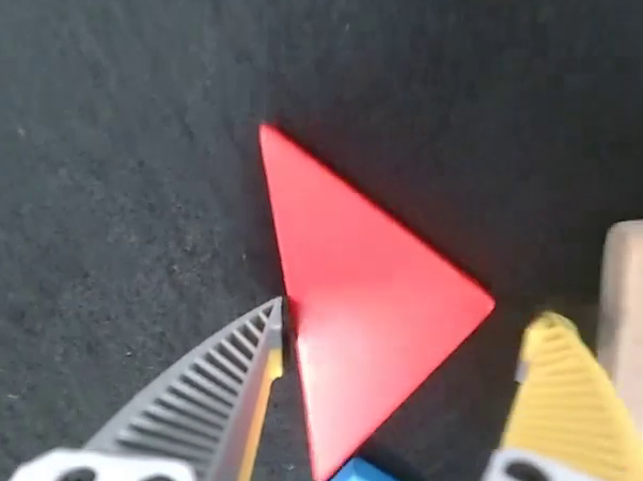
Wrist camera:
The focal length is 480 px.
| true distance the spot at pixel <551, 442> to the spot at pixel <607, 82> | 8 cm. |
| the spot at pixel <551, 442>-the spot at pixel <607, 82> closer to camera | The spot at pixel <551, 442>. |
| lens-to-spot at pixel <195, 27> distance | 11 cm. |
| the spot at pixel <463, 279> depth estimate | 12 cm. |
